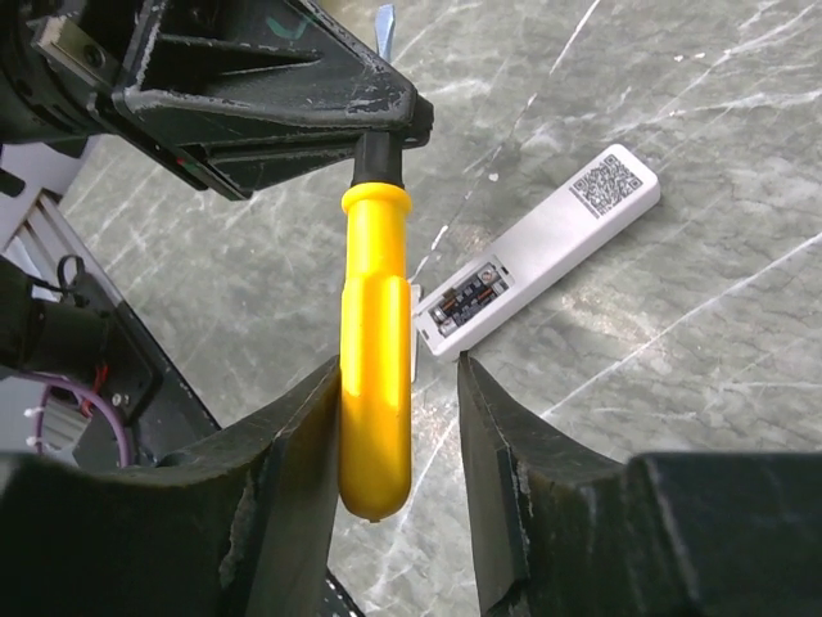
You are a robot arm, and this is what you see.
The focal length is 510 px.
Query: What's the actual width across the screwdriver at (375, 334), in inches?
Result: From the image, the width of the screwdriver at (375, 334) is estimated at 0.7 inches.
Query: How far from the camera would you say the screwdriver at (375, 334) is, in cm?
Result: From where the picture was taken, the screwdriver at (375, 334) is about 12.0 centimetres away.
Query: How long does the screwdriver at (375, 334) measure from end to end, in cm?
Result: In the real world, the longest dimension of the screwdriver at (375, 334) is about 9.9 centimetres.
